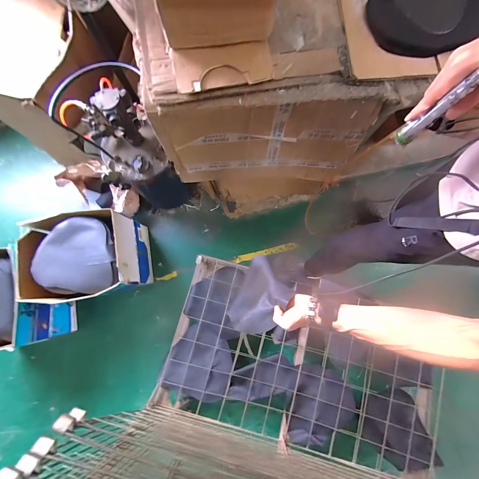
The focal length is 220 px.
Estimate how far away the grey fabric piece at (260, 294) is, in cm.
61.6
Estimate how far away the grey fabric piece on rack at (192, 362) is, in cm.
103.3
